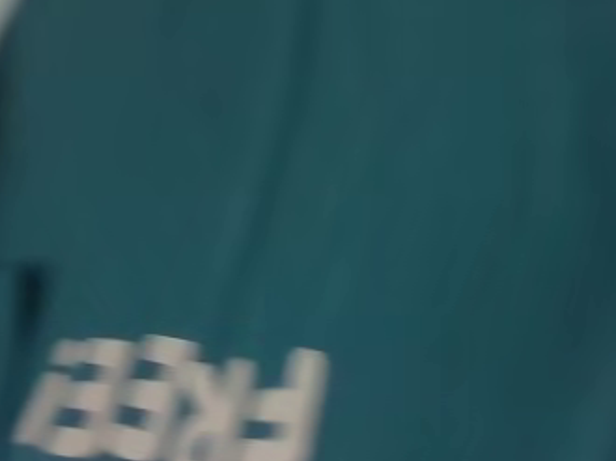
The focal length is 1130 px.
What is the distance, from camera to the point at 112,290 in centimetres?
53.2

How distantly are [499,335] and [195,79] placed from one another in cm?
24.4

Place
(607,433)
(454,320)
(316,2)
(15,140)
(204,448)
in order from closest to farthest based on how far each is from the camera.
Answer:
(607,433), (454,320), (204,448), (316,2), (15,140)

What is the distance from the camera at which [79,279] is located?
555 mm

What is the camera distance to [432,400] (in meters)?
0.387

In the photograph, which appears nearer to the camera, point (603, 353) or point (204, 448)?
point (603, 353)

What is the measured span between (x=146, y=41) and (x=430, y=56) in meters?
0.205

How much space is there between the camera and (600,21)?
40.8 centimetres

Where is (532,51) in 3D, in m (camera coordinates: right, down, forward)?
(0.084, -0.067, 0.422)

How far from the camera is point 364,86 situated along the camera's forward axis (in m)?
0.476

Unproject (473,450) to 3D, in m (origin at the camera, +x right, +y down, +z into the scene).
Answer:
(0.053, 0.070, 0.369)

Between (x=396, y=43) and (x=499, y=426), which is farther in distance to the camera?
(x=396, y=43)

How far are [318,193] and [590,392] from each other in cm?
15.8

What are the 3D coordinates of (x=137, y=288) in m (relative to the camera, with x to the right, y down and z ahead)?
(-0.079, 0.027, 0.521)

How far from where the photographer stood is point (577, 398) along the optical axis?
0.350 m

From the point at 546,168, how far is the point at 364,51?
121 mm

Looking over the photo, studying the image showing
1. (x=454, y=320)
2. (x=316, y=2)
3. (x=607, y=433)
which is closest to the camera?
(x=607, y=433)

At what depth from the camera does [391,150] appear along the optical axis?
1.476 ft

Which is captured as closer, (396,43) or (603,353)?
(603,353)

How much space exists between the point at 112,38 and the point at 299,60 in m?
0.163

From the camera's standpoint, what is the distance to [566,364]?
35.8 cm

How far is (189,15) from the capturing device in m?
0.590
